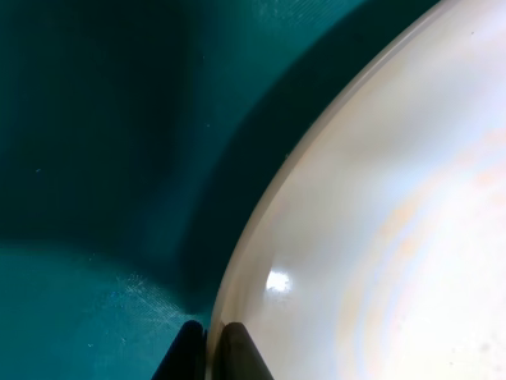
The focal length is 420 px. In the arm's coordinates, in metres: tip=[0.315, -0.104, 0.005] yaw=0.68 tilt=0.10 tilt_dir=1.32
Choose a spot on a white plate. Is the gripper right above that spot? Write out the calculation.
White plate: pixel (419, 289)
Going straight down, the gripper lands at: (207, 316)
Offset right in the picture ~ 0.054 m
Offset up in the picture ~ 0.006 m
Picture right, in the arm's axes = (cos(yaw), sin(yaw)) = (cos(0.68), sin(0.68)) = (0.778, 0.629)
Picture up, in the arm's axes = (-sin(yaw), cos(yaw)) = (-0.629, 0.778)
Move = offset right * picture right + offset up * picture up = 0.054 * (0.778, 0.629) + 0.006 * (-0.629, 0.778) = (0.038, 0.039) m
Target = tip + move = (0.315, -0.104) + (0.038, 0.039) = (0.353, -0.065) m
Distance to move = sqrt(0.038**2 + 0.039**2) = 0.054 m
Lined up (within 0.02 m)? 0.054 >= 0.02, so no
